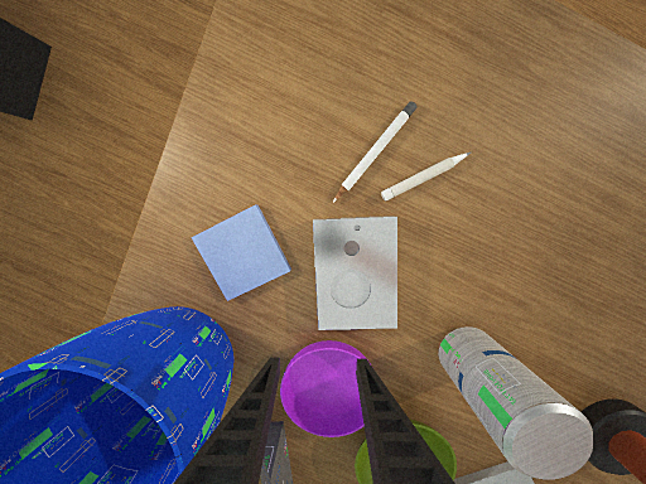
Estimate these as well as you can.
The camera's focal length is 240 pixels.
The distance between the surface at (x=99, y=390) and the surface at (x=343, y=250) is 32.2 centimetres.
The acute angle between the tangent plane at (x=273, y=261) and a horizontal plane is 0°.
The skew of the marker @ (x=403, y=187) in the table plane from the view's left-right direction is 27°.
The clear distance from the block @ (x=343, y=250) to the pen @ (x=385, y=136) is 1.8 centimetres.
